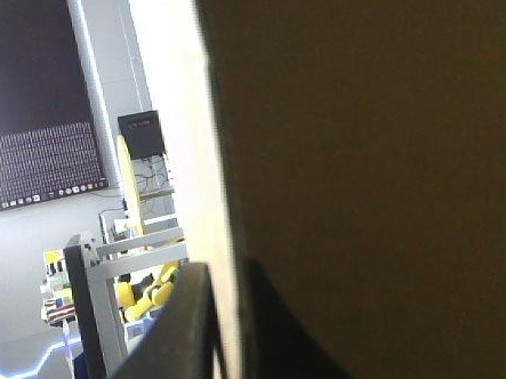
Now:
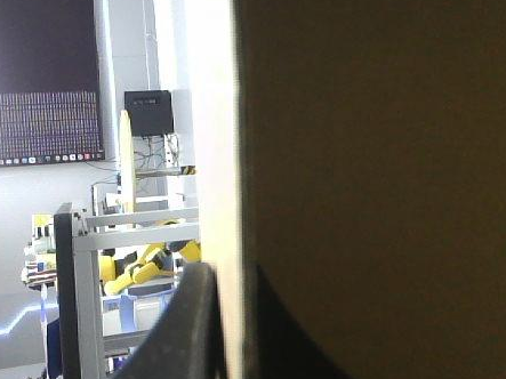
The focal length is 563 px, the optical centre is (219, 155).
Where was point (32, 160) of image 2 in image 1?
[36, 198]
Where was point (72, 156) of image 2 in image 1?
[75, 189]
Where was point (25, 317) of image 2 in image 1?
[51, 356]
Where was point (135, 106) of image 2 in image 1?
[130, 130]
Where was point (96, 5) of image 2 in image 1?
[77, 36]
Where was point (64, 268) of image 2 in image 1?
[81, 301]
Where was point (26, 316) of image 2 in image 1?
[52, 355]
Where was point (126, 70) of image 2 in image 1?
[116, 95]
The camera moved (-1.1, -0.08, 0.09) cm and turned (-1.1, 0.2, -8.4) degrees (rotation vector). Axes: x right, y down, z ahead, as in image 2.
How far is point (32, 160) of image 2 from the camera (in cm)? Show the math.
Match in image 1: (36, 198)
Lens distortion: small
With the camera's turn undone = (36, 198) rotated by (1.1, -0.2, 8.4) degrees = (30, 160)
Parallax in x = 30 - 32 = -2 px, too small to triangulate
Depth by eye ~ 416.3 cm
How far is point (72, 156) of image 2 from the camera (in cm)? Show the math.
Match in image 1: (75, 189)
Lens distortion: small
With the camera's turn undone = (75, 189) rotated by (1.1, -0.2, 8.4) degrees = (70, 157)
Parallax in x = 70 - 72 = -2 px, too small to triangulate
Depth by eye ~ 421.6 cm
